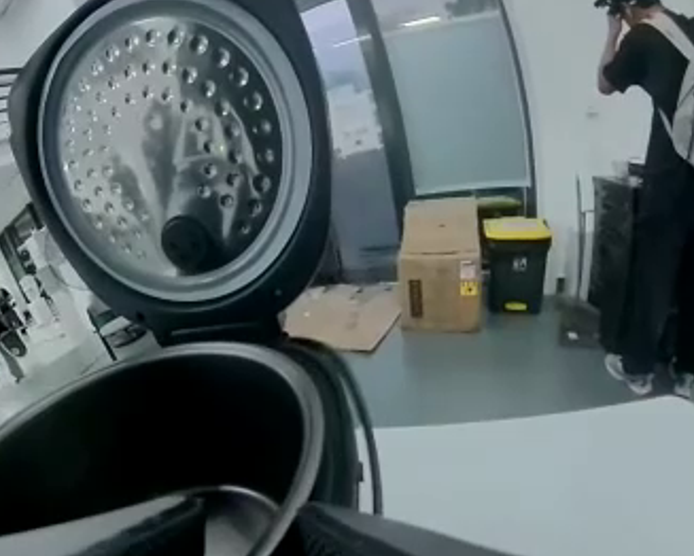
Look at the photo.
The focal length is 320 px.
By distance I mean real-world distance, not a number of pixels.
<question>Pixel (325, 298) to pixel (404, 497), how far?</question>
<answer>8.1 ft</answer>
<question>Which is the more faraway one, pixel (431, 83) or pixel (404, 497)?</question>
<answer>pixel (431, 83)</answer>
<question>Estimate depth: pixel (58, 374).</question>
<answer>7.8 ft</answer>
